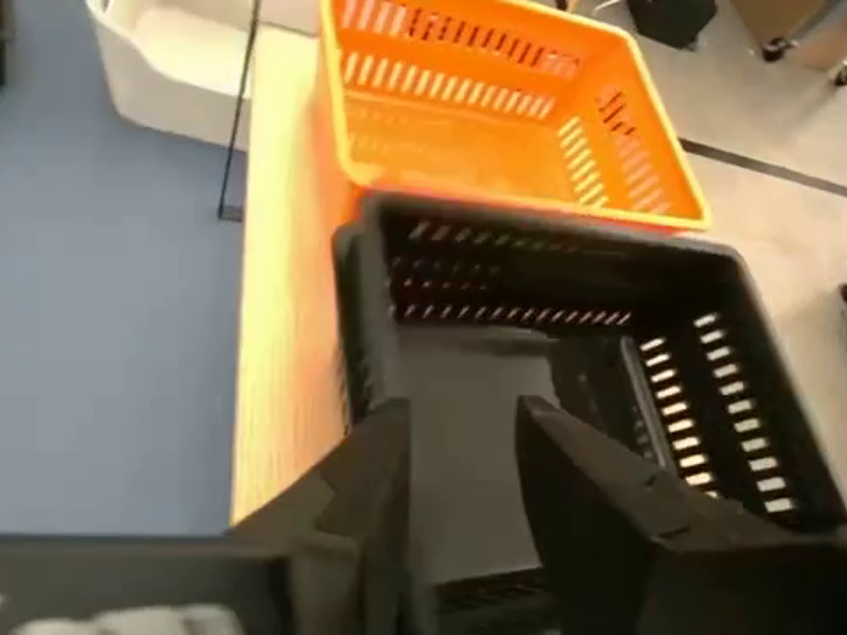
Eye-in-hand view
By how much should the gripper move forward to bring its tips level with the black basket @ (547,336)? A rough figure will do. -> 13 centimetres.
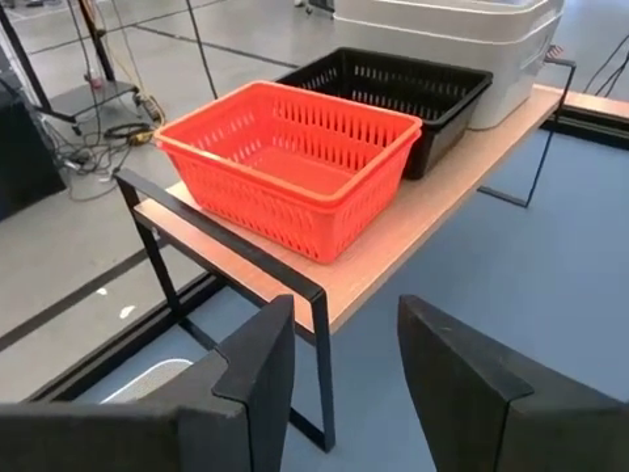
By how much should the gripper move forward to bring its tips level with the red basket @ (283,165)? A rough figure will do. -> 26 centimetres.
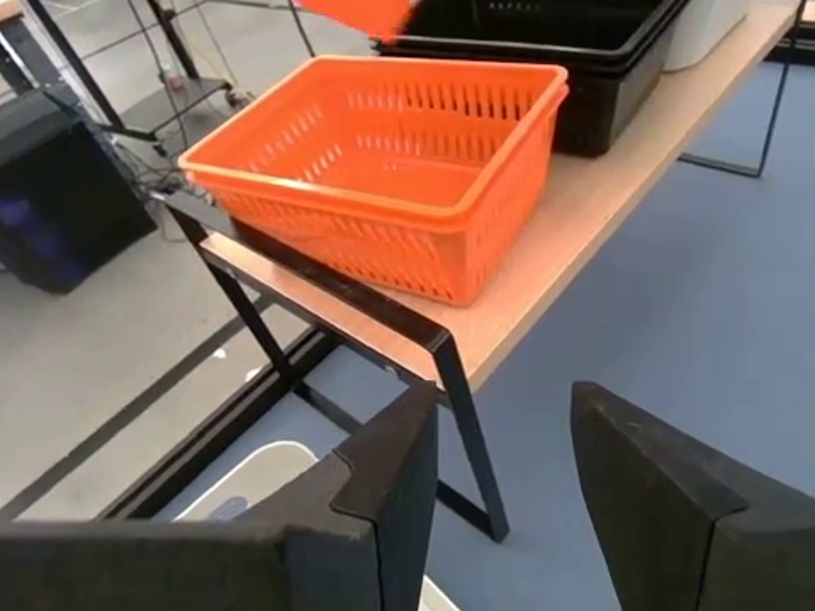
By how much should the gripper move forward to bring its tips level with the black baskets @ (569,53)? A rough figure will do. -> 19 centimetres.
